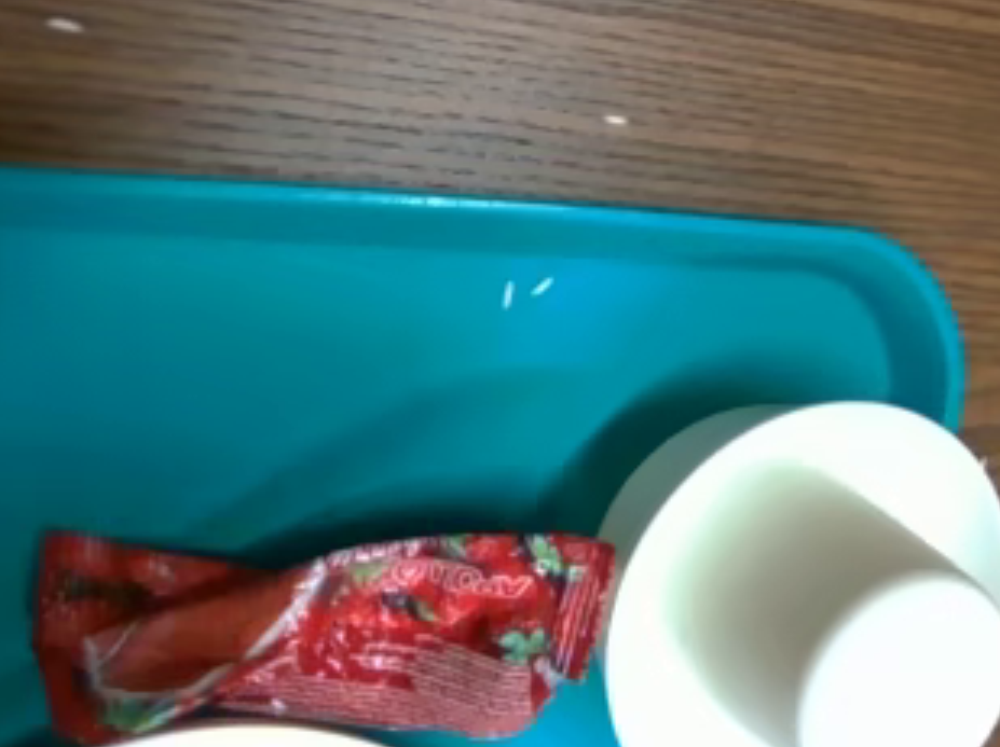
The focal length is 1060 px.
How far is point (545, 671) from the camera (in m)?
0.25
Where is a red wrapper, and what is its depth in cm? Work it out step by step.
Pixel: (419, 635)
Endpoints: (33, 638), (597, 638)
Size in pixels = 597 - 33 = 564 px
Actual size ≈ 13.0 cm
Distance = focal length × actual size / size in pixels = 1060 × 13.0 / 564 = 24.4 cm
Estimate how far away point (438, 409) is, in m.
0.27
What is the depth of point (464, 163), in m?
0.26
